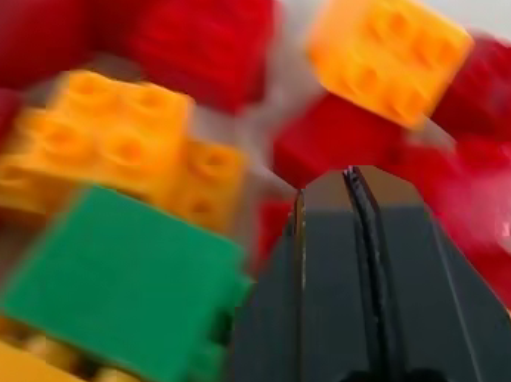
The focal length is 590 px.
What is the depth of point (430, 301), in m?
0.063
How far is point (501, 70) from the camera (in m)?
0.162
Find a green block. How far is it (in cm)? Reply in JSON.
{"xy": [127, 282], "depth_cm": 10.5}
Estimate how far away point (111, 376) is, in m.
0.095
